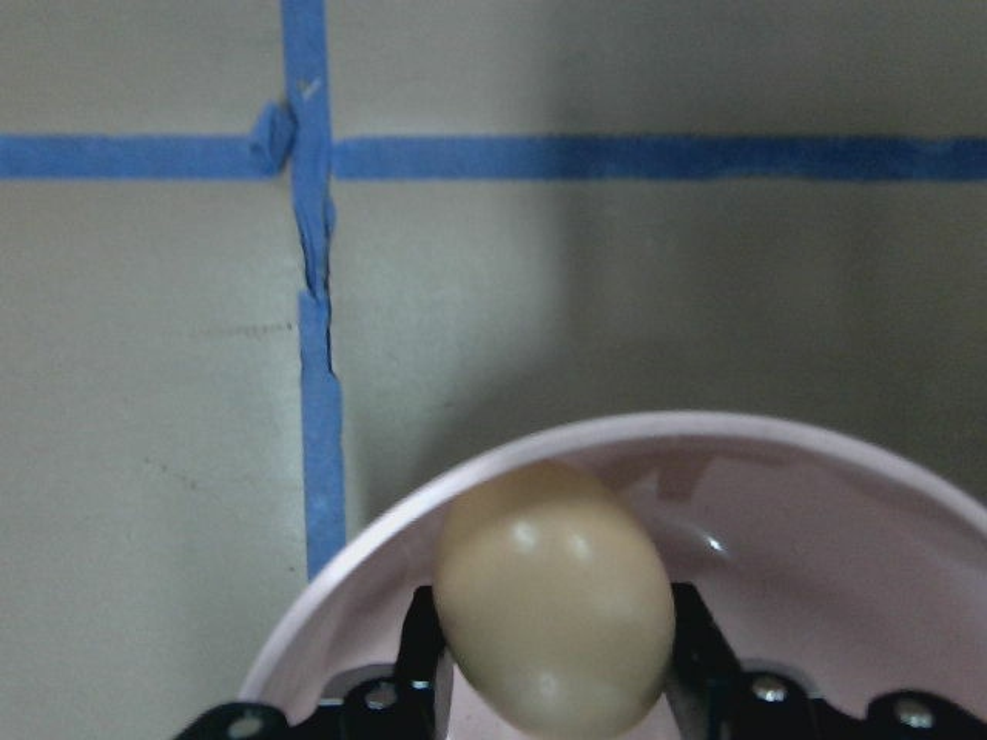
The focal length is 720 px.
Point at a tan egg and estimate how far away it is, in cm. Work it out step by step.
Position in the image: (552, 592)
Opposite edges: (453, 652), (660, 561)
Span in pixels = sqrt((660 - 453)^2 + (652 - 561)^2) = 226 px
True span ≈ 4.0 cm
Distance = focal length * true span / span in pixels = 720 * 4.0 / 226 = 12.7 cm
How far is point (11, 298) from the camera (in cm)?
17.1
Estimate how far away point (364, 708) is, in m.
0.109
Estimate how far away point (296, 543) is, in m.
0.179
